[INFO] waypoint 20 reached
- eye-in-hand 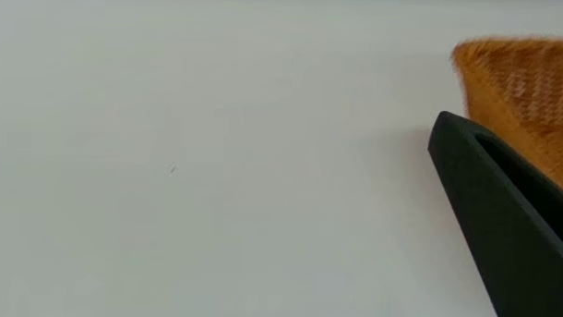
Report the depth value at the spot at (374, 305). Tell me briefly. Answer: About 0.415m from the camera.
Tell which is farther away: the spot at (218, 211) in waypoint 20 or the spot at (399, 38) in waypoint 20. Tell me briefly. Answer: The spot at (399, 38) in waypoint 20 is more distant.
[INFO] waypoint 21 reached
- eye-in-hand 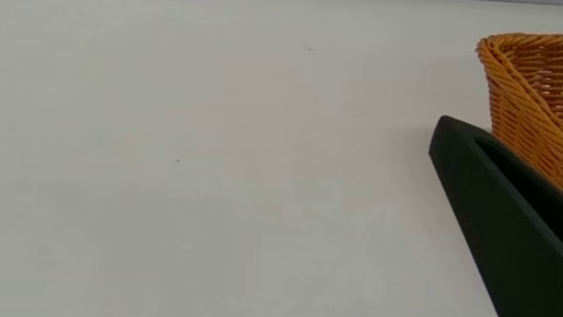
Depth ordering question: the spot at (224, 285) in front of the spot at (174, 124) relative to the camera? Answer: yes
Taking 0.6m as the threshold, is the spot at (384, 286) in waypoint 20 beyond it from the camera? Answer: no
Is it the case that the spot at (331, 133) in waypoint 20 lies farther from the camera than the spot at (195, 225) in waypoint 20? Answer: yes
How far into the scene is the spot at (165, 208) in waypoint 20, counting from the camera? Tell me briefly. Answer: Its depth is about 0.446m.
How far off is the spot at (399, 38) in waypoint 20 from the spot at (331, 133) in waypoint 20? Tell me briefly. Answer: ~0.205m
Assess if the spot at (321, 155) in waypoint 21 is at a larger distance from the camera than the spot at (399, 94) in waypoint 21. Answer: no
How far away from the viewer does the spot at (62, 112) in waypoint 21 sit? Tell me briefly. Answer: The camera is 0.474m from the spot at (62, 112) in waypoint 21.
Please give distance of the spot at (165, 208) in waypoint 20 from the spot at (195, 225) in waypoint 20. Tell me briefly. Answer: Around 0.028m, point to point.
